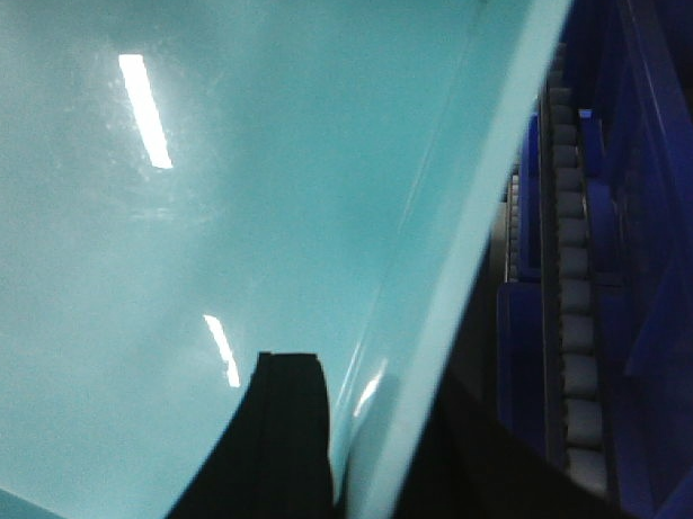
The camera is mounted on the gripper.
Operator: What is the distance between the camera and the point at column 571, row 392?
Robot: 0.415 m.
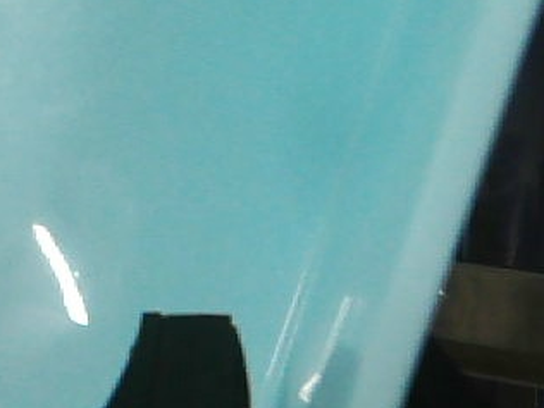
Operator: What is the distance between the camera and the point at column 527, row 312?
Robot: 0.367 m.
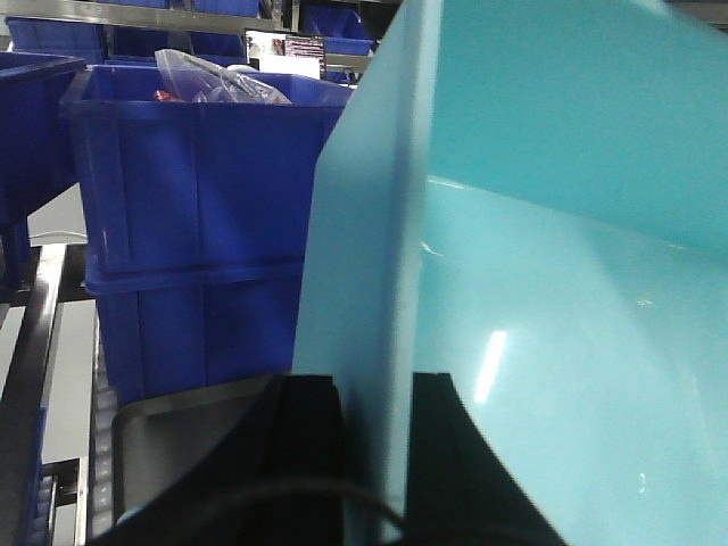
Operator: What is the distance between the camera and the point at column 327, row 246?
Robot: 0.192 m.
